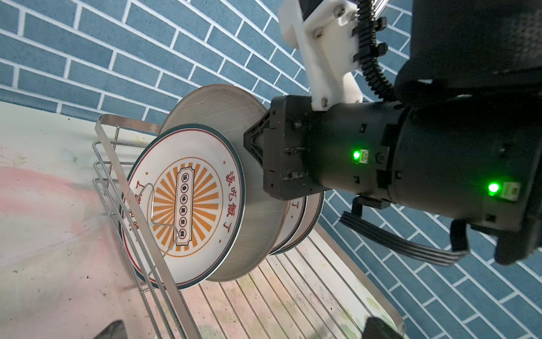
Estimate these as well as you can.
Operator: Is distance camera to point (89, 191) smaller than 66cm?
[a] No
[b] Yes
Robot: b
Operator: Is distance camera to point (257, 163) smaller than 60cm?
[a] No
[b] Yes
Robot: b
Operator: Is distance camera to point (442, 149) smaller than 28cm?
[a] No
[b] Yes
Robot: b
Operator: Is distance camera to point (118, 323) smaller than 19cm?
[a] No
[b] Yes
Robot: b
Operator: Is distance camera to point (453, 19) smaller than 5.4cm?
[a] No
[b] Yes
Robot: a
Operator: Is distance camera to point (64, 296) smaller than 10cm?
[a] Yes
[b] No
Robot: b
